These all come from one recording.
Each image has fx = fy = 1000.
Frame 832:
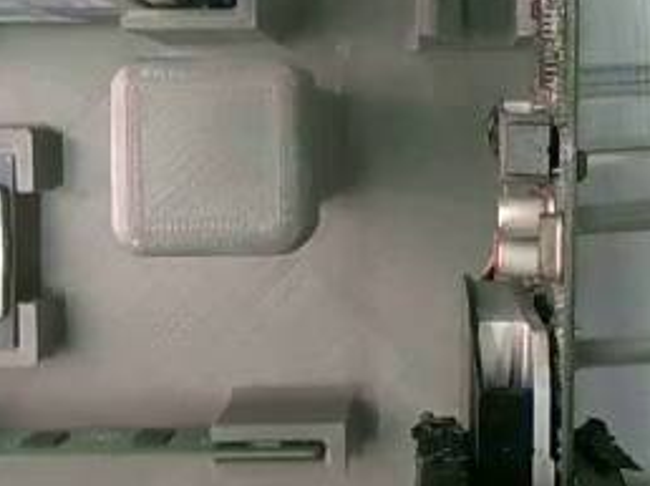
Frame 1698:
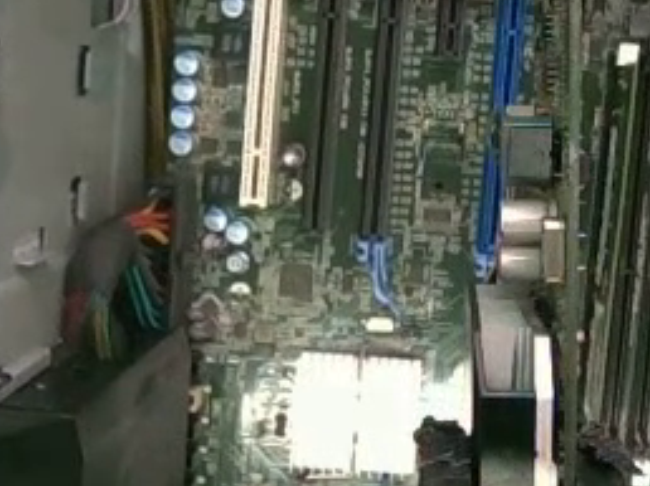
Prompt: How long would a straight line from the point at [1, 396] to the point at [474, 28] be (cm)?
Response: 18.7 cm

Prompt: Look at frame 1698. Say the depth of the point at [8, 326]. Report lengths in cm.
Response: 26.4 cm

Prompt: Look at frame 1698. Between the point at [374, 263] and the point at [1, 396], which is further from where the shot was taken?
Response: the point at [374, 263]

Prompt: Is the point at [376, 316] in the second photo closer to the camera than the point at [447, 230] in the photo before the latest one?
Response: no

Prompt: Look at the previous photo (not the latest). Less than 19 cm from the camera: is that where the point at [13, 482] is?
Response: no

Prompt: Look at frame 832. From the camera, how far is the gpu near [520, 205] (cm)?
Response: 15.1 cm

